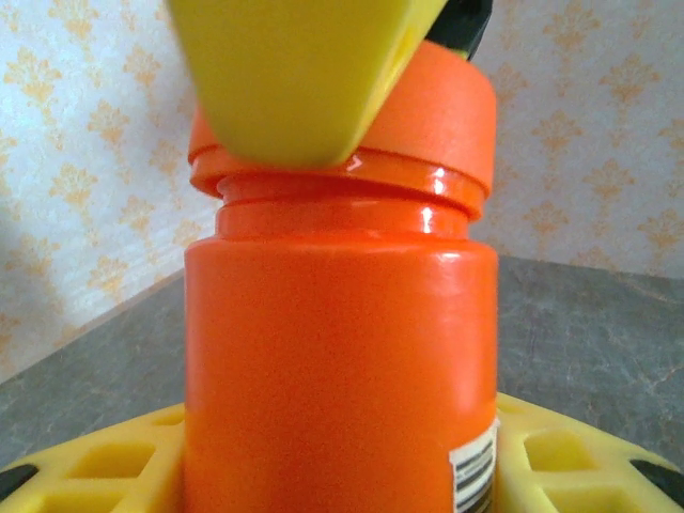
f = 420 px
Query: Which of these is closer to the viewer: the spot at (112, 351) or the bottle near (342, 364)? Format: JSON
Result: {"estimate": "bottle near (342, 364)"}
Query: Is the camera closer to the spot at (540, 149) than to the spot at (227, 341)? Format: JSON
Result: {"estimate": false}
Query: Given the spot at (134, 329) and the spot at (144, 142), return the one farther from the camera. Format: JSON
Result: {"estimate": "spot at (144, 142)"}
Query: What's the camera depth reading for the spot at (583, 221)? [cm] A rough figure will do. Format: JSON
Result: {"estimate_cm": 58}
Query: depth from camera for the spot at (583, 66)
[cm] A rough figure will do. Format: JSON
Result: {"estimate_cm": 51}
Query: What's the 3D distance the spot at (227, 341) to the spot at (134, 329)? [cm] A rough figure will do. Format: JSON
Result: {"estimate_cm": 51}
